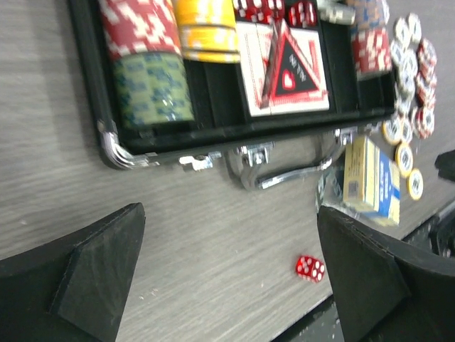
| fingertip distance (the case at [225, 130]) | 61 millimetres |
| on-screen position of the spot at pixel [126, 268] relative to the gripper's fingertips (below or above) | below |
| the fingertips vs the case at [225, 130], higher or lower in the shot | lower |
